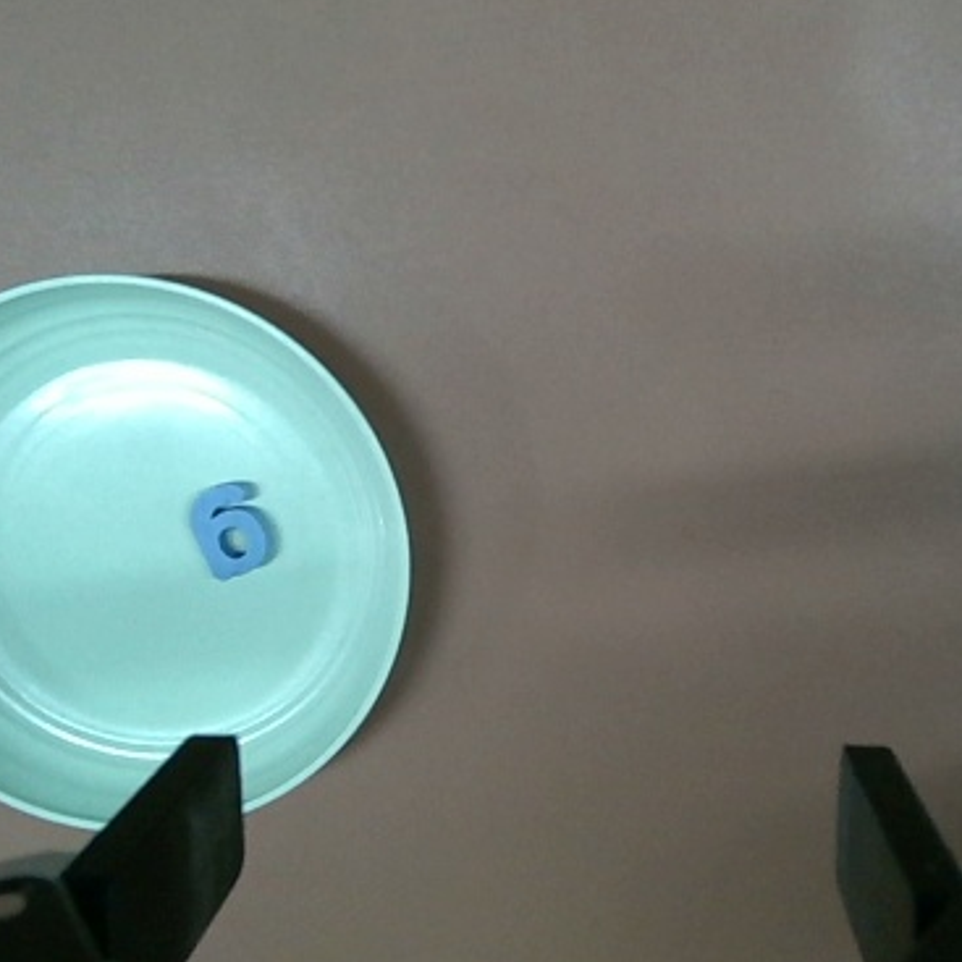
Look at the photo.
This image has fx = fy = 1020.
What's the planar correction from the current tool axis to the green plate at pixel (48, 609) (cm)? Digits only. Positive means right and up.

(-19.5, -2.9)

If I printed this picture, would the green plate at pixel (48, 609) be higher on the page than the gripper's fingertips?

yes

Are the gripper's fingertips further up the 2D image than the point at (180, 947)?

yes

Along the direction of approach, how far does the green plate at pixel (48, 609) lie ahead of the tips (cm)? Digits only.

20.5

